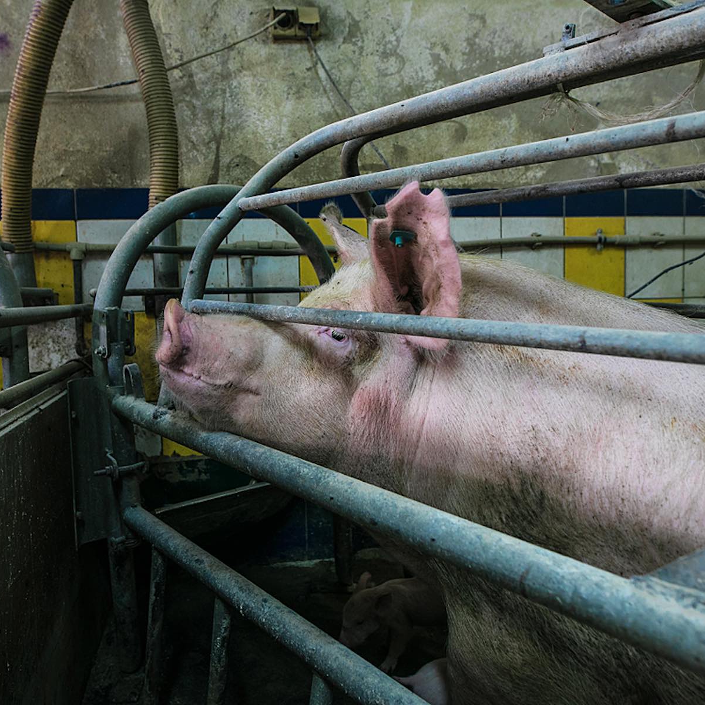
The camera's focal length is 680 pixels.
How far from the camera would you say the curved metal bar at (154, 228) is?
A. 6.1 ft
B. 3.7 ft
B
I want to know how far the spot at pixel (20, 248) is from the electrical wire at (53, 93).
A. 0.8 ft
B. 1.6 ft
B
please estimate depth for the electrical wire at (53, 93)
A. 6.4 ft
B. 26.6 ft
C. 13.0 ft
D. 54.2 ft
A
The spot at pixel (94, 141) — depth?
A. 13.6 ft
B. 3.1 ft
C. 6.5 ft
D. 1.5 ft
C
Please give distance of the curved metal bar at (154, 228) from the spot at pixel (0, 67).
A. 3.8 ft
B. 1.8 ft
A
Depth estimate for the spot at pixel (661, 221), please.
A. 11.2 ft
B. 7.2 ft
B
